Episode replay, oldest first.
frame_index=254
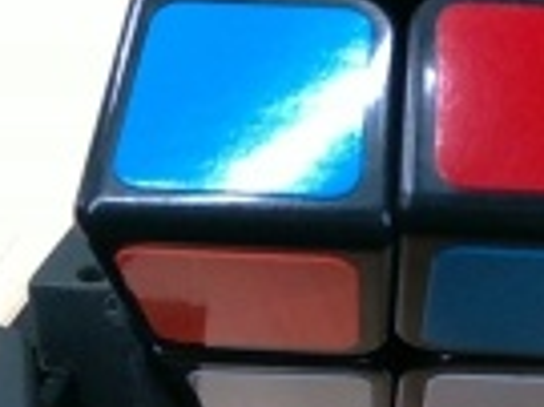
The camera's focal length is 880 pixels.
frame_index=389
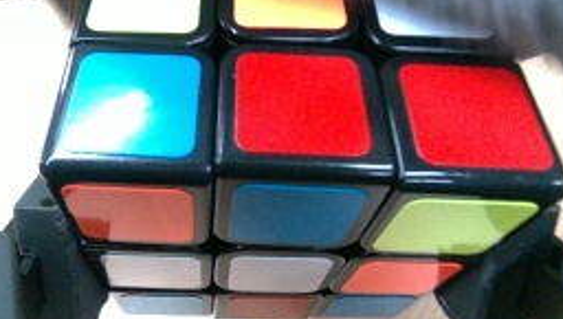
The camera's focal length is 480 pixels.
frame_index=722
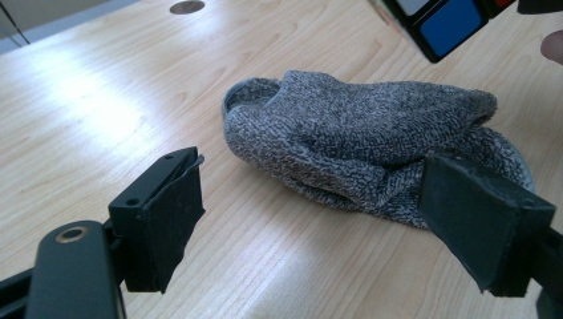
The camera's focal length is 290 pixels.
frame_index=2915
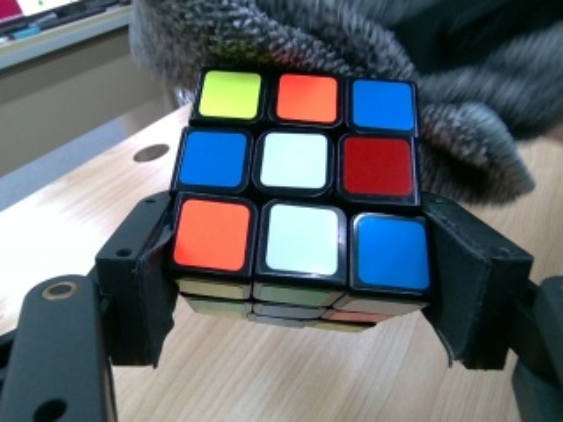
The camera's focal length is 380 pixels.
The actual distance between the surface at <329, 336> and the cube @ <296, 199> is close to 7 inches.
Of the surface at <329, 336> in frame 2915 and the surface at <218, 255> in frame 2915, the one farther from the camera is the surface at <329, 336> in frame 2915.
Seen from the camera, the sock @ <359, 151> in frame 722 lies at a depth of 6 inches.
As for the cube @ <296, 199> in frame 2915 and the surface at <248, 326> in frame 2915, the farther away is the surface at <248, 326> in frame 2915.
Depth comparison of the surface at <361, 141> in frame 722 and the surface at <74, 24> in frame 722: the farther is the surface at <74, 24> in frame 722.
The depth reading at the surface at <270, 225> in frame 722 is 7 inches.
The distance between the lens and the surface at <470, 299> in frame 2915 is 3 inches.
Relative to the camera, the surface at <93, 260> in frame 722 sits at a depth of 2 inches.
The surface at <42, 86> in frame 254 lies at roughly 9 inches from the camera.
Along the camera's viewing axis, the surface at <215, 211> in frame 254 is 2 inches out.
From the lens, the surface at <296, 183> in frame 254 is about 2 inches away.
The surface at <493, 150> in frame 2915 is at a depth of 5 inches.
